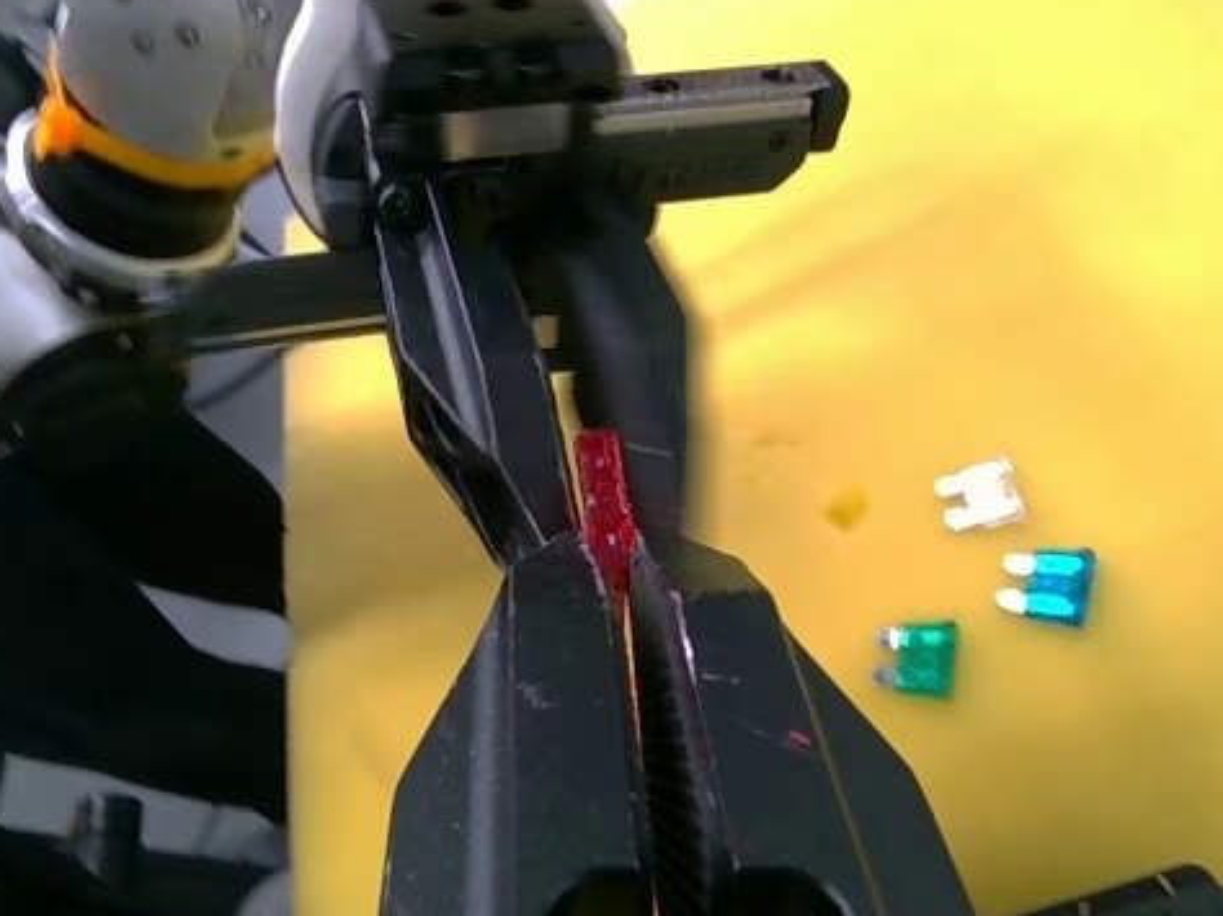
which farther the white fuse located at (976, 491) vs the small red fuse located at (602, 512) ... the white fuse
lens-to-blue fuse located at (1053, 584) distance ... 9 in
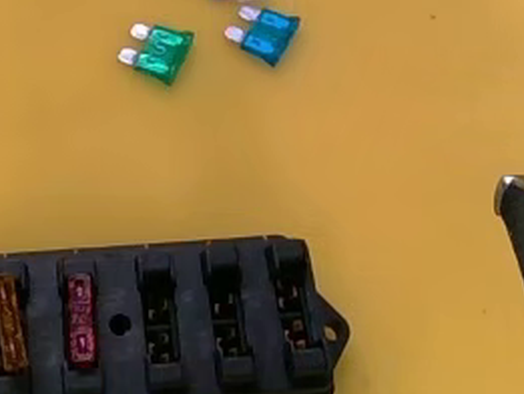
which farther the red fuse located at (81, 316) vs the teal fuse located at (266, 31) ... the teal fuse
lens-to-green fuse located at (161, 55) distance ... 9 in
